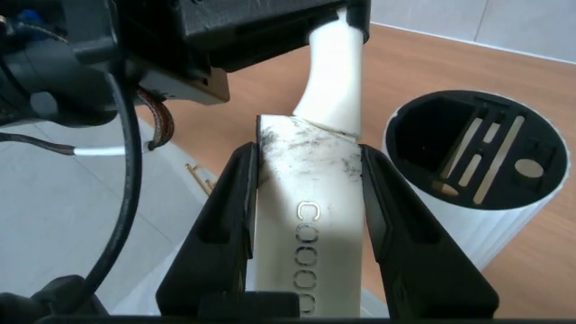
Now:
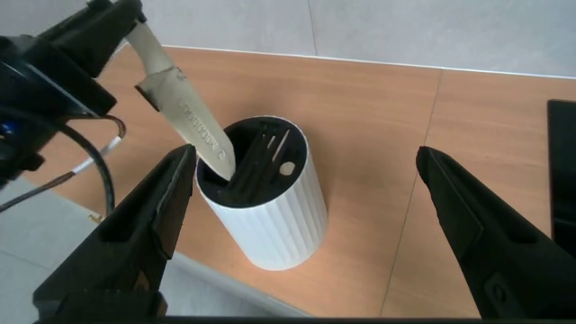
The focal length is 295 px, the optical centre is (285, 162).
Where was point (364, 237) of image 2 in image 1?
[548, 276]
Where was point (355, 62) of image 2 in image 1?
[535, 53]
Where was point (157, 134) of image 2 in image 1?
[272, 95]
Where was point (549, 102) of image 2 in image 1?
out of view
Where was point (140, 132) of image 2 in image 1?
[253, 90]
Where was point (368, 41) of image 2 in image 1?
[571, 27]
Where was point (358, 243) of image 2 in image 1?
[540, 282]
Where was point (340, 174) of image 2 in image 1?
hidden
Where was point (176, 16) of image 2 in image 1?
out of view
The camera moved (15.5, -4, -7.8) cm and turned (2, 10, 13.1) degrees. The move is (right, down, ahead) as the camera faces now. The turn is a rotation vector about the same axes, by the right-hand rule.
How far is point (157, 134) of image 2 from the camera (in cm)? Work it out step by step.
Match in image 1: (272, 95)
Lens distortion: small
Corrected for the turn = (272, 95) rotated by (-2, -10, -13.1) degrees = (206, 115)
Shift in x = 206 - 157 = 49 px
Pixels from centre = 206 - 285 = -79 px
Depth = (focal length * move right - pixels from centre * move ahead) / shift = (295 * 15.5 - (-79) * (-7.8)) / 49 = (4572.5 - 616.2) / 49 = 3956.3 / 49 = 80.7 cm
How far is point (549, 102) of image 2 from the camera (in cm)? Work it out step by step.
Match in image 1: out of view, so can't triangulate
Depth ≈ 54.7 cm
